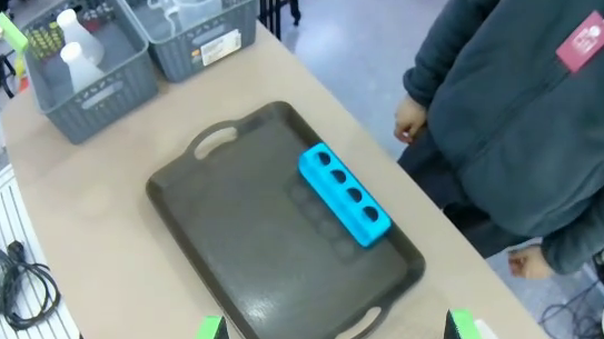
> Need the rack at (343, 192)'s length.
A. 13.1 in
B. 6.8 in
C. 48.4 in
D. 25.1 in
B
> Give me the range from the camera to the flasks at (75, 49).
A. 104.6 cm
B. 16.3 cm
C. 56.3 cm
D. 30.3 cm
C
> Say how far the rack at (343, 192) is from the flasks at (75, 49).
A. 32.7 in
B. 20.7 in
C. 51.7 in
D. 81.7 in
B
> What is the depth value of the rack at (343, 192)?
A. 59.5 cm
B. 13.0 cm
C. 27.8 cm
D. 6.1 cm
A
